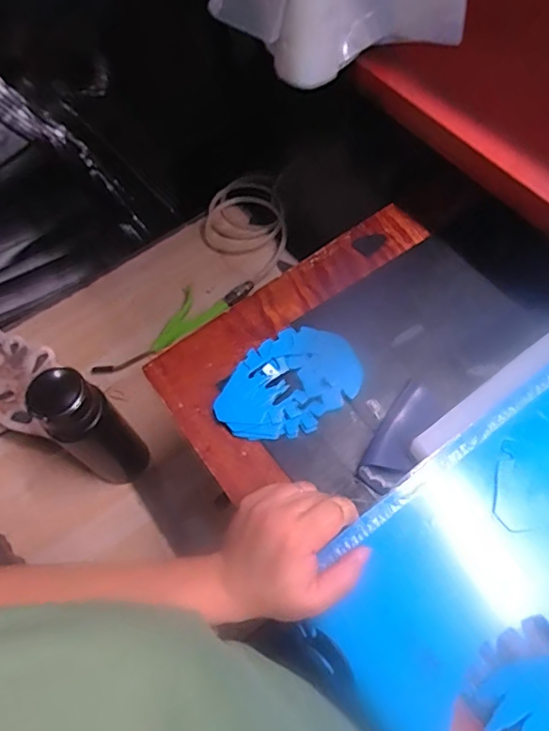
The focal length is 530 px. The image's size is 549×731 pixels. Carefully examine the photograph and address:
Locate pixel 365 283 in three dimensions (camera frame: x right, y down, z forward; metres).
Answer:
(0.093, -0.084, 0.547)

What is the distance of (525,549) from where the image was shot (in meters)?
0.376

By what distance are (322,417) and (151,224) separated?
992 mm

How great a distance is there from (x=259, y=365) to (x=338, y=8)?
11.11 inches

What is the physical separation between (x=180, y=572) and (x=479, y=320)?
1.166 feet

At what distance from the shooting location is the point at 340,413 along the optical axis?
47.5 centimetres

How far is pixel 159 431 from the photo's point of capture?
30.72 inches

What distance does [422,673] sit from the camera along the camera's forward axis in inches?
14.02

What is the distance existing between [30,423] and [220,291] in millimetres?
347

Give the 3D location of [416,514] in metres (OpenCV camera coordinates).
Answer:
(0.107, 0.112, 0.393)

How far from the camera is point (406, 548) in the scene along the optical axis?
0.386 m

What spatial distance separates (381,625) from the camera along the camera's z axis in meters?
0.376

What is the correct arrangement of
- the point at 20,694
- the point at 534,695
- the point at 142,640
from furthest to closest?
the point at 534,695, the point at 142,640, the point at 20,694

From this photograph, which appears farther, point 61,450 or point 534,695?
point 61,450

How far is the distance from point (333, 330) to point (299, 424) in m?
0.101

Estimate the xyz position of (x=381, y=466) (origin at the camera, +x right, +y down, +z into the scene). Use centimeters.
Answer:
(9.0, 8.5, 44.3)

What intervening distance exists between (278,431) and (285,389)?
41 millimetres

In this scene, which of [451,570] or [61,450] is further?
[61,450]

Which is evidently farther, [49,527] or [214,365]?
[49,527]

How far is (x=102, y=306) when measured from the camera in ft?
2.901

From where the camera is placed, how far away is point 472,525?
1.269ft

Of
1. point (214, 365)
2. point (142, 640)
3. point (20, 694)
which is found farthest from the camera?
point (214, 365)

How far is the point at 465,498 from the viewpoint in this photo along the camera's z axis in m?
0.395
